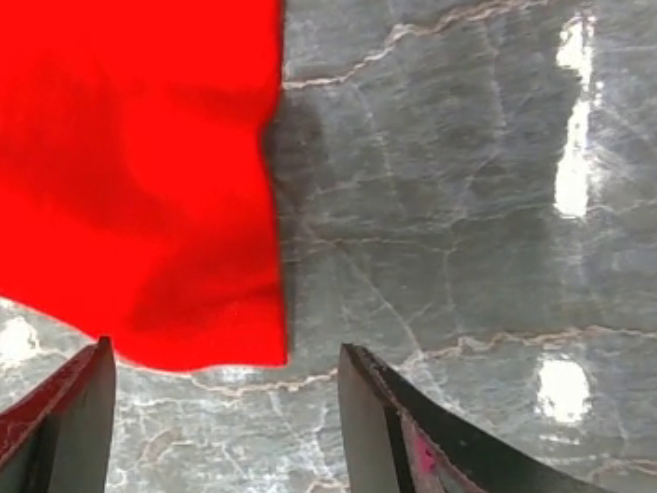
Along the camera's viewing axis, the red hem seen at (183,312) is 17.0 cm out.
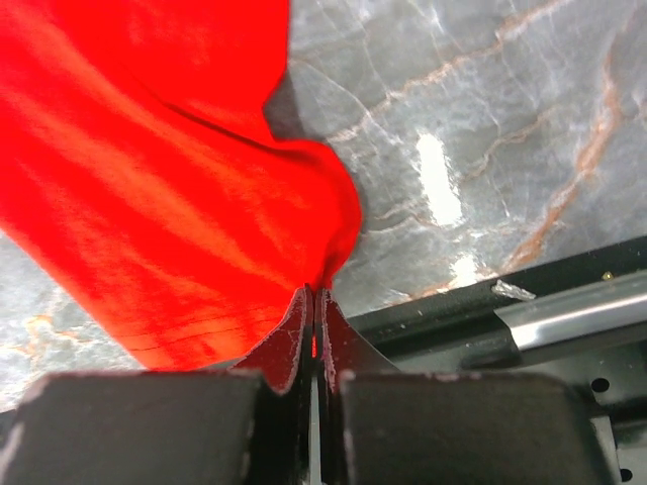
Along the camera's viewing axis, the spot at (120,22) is 14.9 cm out.
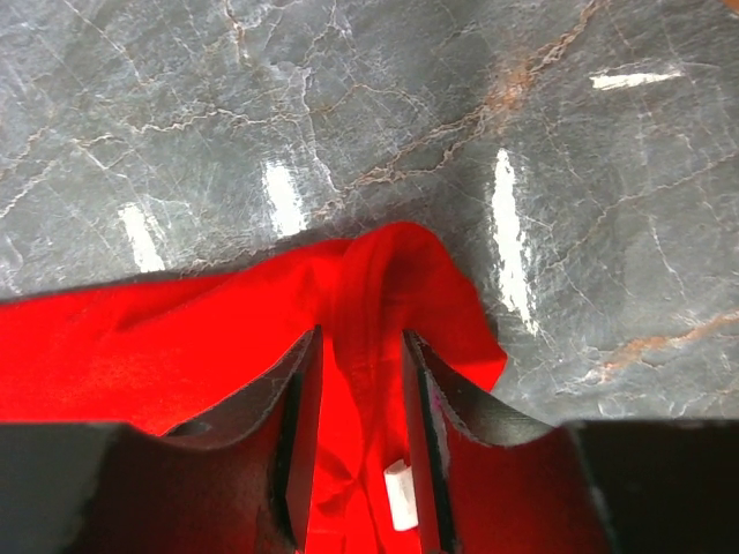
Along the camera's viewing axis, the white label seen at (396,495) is 18.2 cm out.
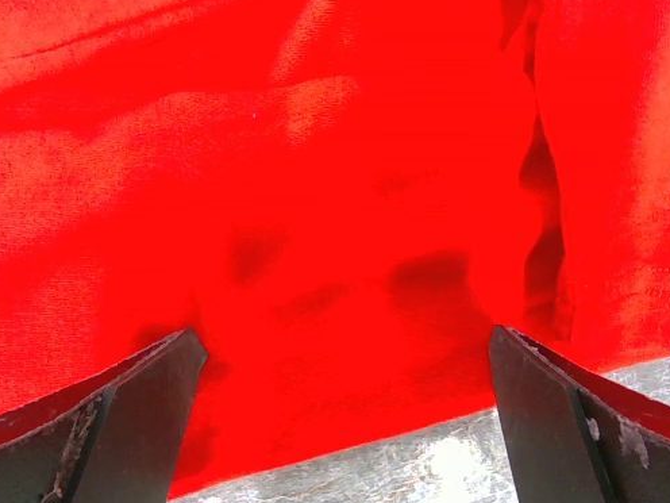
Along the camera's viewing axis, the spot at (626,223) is 14.0 cm out.
